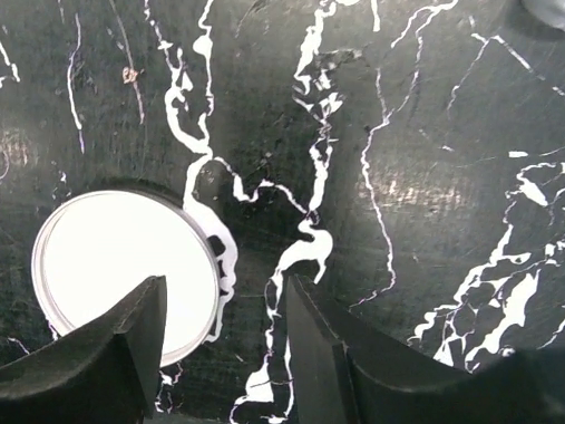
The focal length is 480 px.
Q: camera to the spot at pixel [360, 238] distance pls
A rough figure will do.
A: around 20 centimetres
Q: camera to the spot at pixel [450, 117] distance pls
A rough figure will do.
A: around 19 centimetres
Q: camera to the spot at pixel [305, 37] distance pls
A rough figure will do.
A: around 18 centimetres
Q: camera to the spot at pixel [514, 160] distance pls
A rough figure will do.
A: around 19 centimetres
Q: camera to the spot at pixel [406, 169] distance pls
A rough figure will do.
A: around 19 centimetres
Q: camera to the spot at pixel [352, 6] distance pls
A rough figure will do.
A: around 18 centimetres
